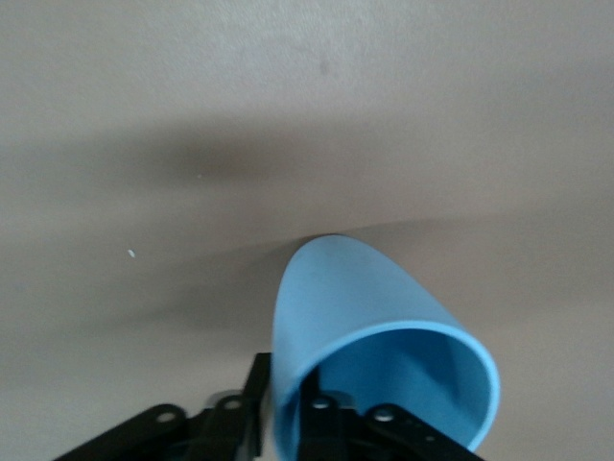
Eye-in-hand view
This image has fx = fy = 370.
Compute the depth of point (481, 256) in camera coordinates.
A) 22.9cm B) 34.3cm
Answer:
A) 22.9cm
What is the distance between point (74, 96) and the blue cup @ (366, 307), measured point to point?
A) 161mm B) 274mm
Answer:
A) 161mm
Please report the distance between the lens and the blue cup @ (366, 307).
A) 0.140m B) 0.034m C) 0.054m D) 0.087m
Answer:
A) 0.140m
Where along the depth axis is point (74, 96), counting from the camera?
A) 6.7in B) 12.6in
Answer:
A) 6.7in
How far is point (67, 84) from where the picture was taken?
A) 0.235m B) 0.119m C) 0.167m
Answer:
C) 0.167m
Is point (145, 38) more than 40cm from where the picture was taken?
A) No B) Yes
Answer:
A) No
